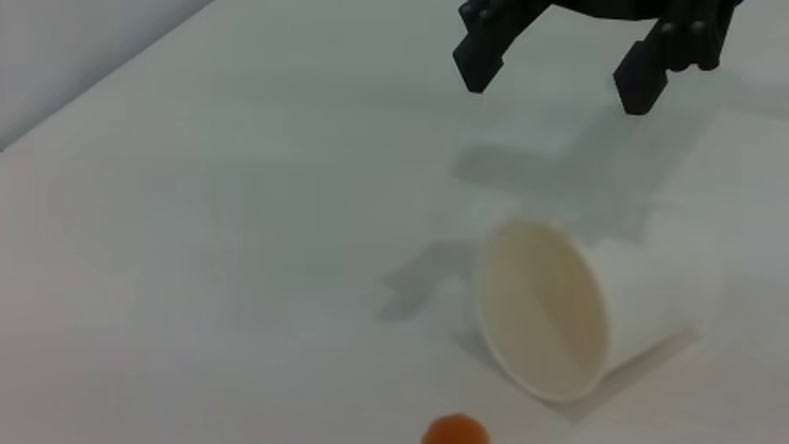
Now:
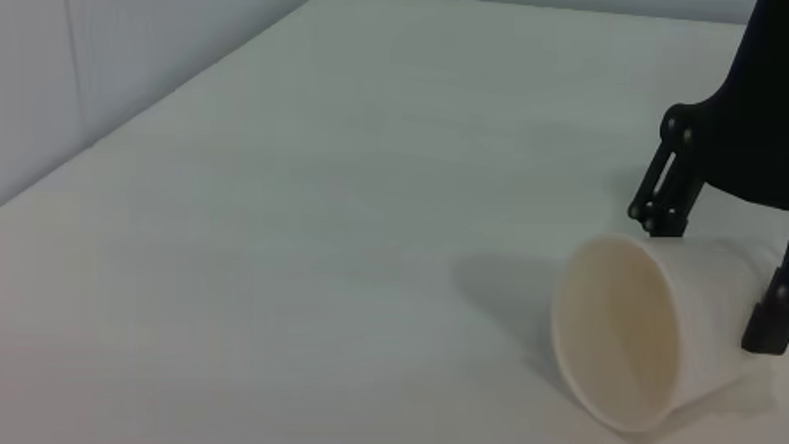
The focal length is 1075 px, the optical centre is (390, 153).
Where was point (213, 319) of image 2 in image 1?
[126, 313]
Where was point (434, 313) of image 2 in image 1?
[349, 290]
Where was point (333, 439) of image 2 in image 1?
[248, 420]
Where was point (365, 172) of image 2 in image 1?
[280, 158]
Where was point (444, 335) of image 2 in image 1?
[360, 310]
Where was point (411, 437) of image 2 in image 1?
[326, 412]
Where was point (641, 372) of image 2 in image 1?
[547, 329]
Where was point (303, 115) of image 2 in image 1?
[218, 107]
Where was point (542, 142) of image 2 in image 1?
[456, 117]
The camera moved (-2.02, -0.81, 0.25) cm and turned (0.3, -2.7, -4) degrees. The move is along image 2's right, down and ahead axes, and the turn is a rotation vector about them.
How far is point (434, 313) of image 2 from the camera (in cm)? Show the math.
Match in image 1: (349, 290)
Lens distortion: small
Corrected for the turn = (349, 290) rotated by (-0.3, 2.7, 4) degrees = (390, 294)
Shift in x = 390 - 434 = -44 px
Pixels from centre = 390 - 390 = 0 px
Depth = (focal length · move right - pixels from centre · move ahead) / shift = (1075 · (-2.02) - 0 · 0.25) / (-44) = (-2171.5 - 0) / (-44) = -2171.5 / (-44) = 49.4 cm
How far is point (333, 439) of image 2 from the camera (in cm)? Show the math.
Match in image 1: (248, 420)
Lens distortion: small
Corrected for the turn = (248, 420) rotated by (-0.3, 2.7, 4) degrees = (281, 416)
Shift in x = 281 - 333 = -52 px
Pixels from centre = 281 - 390 = -109 px
Depth = (focal length · move right - pixels from centre · move ahead) / shift = (1075 · (-2.02) - (-109) · 0.25) / (-52) = (-2171.5 - (-27.25)) / (-52) = -2144.25 / (-52) = 41.2 cm
